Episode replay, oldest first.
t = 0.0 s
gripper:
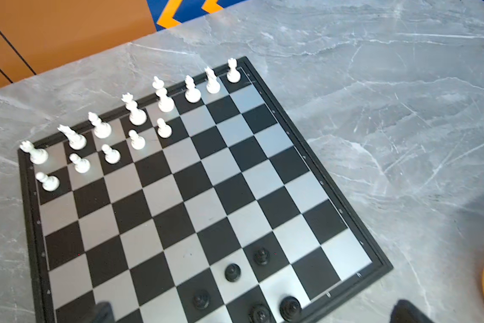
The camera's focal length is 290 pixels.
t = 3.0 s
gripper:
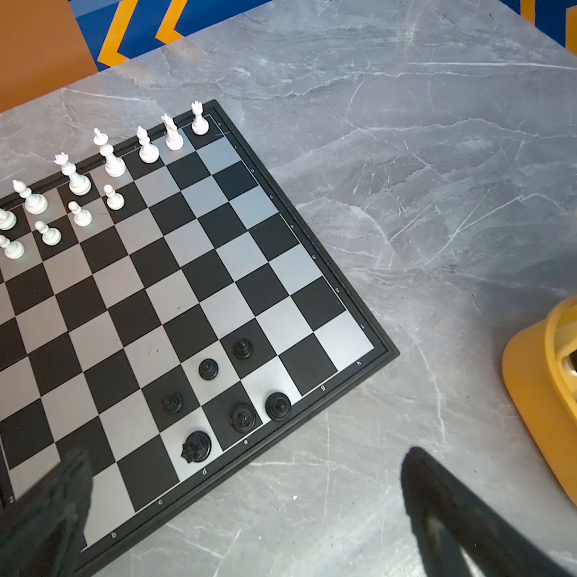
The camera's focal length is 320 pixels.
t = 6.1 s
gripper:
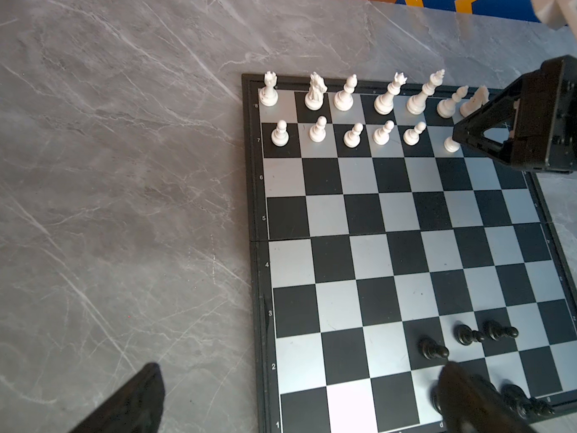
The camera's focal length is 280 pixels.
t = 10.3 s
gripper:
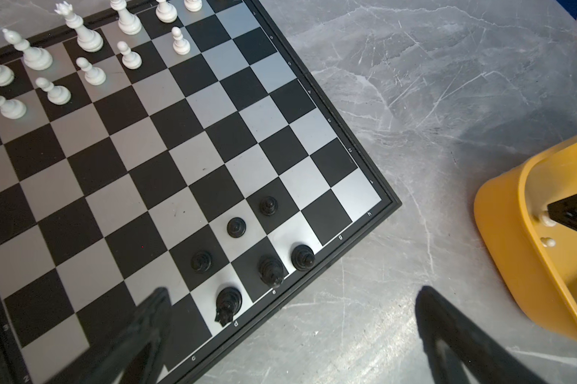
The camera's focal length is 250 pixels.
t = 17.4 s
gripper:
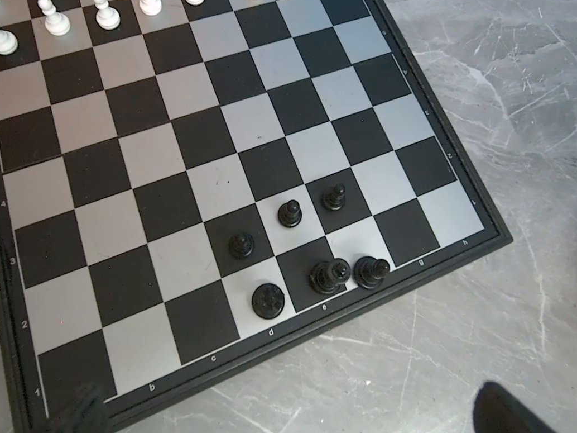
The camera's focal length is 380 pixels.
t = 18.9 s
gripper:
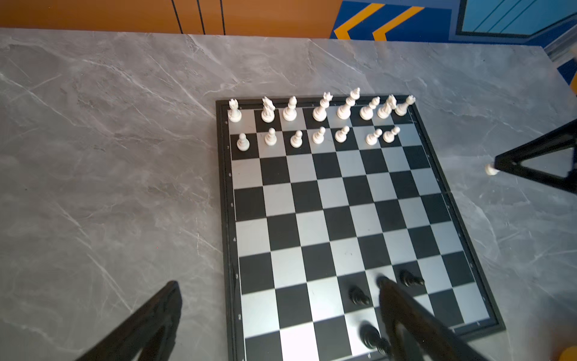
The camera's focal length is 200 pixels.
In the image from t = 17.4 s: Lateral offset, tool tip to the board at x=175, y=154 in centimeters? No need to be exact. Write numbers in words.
eight centimetres left
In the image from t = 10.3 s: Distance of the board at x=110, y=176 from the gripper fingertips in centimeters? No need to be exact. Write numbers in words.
twenty centimetres
